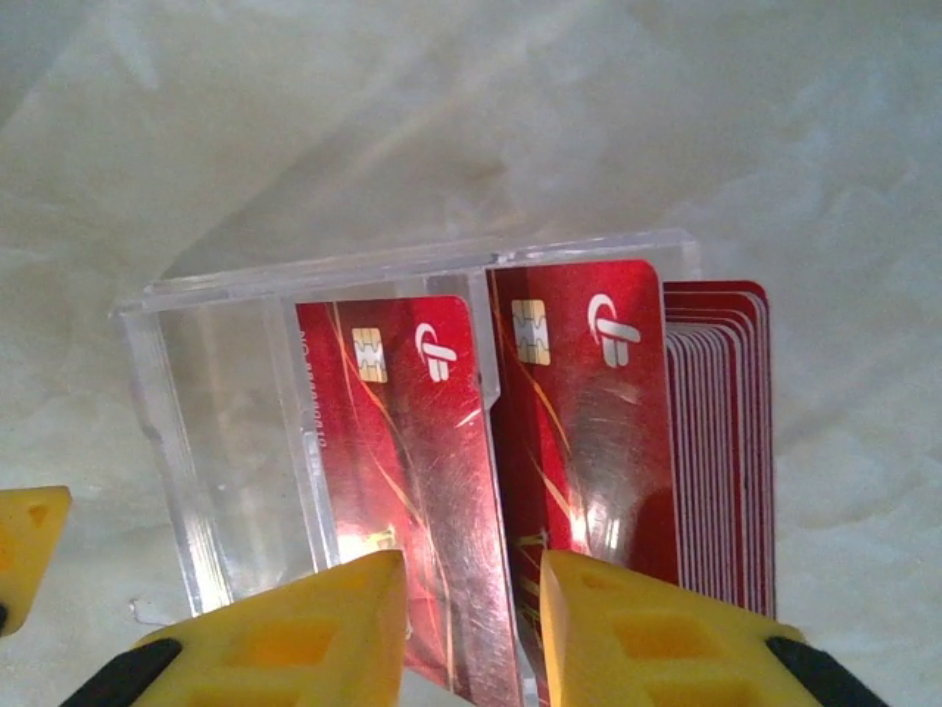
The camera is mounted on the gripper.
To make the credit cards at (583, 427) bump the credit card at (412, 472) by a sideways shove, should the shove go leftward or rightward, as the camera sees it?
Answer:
leftward
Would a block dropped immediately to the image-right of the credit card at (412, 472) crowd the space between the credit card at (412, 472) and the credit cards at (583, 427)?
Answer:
yes
